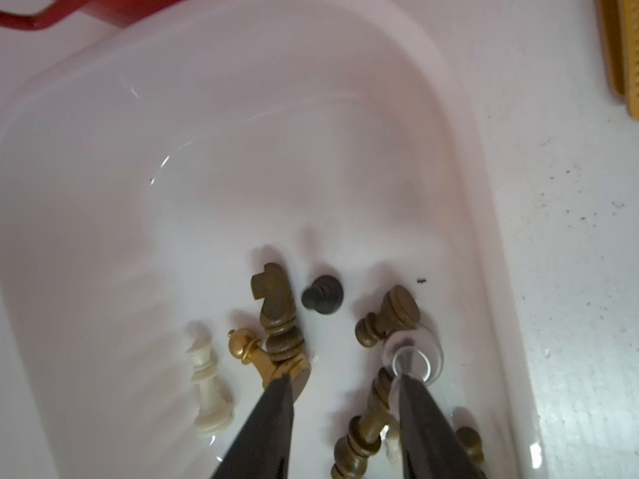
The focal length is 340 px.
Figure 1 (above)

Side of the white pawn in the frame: left.
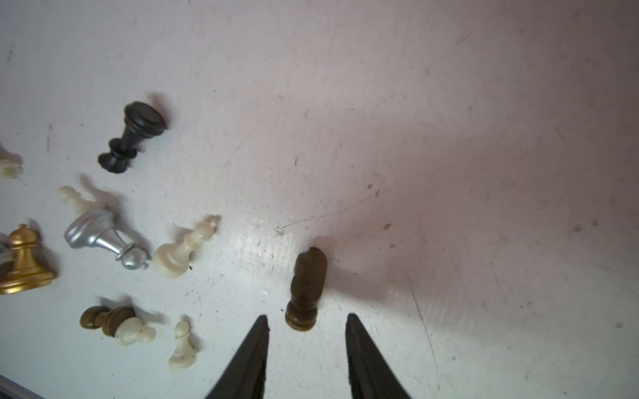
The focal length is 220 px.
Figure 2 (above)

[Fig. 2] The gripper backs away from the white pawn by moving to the right.
